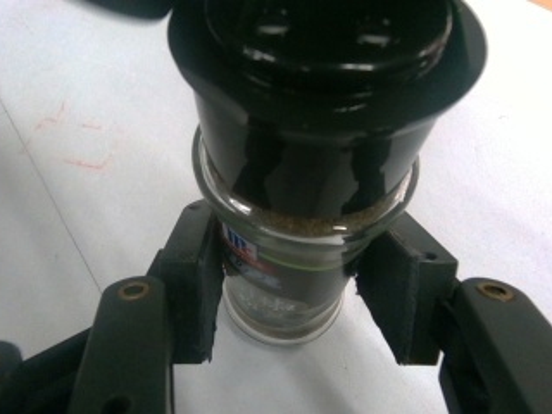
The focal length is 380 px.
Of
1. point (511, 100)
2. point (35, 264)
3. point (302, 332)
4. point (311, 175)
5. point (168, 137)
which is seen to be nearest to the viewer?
point (311, 175)

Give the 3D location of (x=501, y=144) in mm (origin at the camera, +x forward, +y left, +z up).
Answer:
(178, -104, 29)

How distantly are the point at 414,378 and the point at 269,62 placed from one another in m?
0.117

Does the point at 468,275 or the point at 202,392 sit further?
the point at 468,275

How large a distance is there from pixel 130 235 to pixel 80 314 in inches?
1.33

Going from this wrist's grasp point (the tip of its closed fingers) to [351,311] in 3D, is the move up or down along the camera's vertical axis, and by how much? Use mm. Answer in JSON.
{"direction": "down", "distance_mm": 30}

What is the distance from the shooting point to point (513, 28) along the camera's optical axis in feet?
0.743

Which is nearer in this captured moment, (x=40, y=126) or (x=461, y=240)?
(x=461, y=240)

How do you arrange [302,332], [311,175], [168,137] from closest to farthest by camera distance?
[311,175] < [302,332] < [168,137]

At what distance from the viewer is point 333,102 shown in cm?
4.2

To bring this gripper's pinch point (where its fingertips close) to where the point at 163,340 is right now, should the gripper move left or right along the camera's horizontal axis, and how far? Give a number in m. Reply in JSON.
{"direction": "left", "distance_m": 0.019}

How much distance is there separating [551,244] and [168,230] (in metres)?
0.150

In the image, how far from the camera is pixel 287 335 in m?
0.110

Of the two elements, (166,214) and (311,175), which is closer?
(311,175)

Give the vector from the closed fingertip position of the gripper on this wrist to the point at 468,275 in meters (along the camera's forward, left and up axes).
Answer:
(0.030, -0.068, -0.019)

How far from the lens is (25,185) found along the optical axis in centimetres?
15.6

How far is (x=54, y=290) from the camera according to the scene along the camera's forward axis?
0.132m

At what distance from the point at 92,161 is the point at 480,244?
16.6cm

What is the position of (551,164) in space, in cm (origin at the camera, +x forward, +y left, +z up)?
(17.2, -12.2, 1.9)

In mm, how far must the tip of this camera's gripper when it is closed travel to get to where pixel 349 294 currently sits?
41

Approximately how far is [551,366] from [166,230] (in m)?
0.126

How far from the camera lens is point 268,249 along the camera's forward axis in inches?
2.39

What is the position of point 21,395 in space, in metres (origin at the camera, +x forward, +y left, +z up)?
(0.052, 0.037, -0.027)

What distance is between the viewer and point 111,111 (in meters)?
0.181

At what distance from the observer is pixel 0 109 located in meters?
0.179

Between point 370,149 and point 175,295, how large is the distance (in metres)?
0.044

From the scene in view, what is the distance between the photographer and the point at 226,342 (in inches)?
4.94
